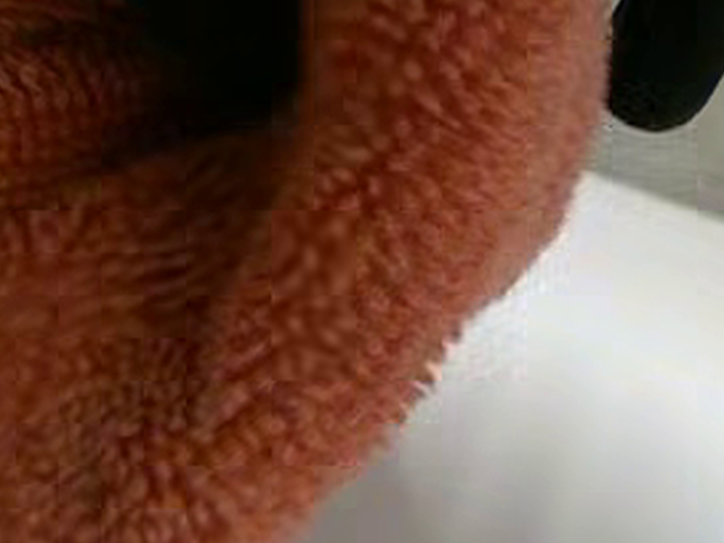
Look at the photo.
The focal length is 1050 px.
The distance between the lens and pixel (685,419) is 31 cm.
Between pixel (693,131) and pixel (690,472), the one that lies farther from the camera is pixel (693,131).
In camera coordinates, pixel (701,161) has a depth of 55 cm.
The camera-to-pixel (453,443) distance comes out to 26 cm.
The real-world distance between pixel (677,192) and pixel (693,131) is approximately 3 cm.
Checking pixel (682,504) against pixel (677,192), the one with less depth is pixel (682,504).
